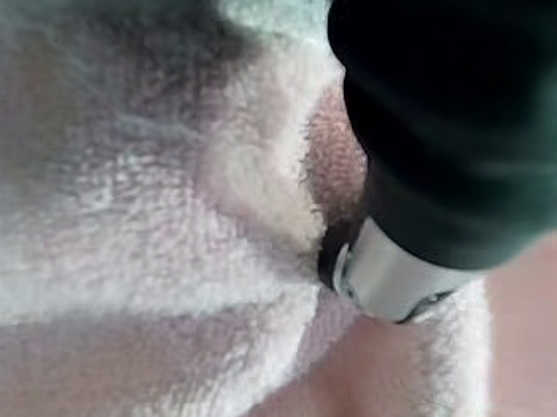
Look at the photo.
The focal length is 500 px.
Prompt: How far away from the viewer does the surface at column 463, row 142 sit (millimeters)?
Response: 64 millimeters.

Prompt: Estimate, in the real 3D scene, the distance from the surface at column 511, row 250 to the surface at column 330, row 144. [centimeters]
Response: 4.3 centimeters

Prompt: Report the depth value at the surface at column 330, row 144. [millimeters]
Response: About 111 millimeters from the camera.

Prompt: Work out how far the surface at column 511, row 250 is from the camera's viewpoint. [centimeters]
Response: Close to 8.5 centimeters.

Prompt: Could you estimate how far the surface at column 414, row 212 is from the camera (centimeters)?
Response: Somewhere near 8.3 centimeters.

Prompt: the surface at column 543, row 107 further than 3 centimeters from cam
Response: yes

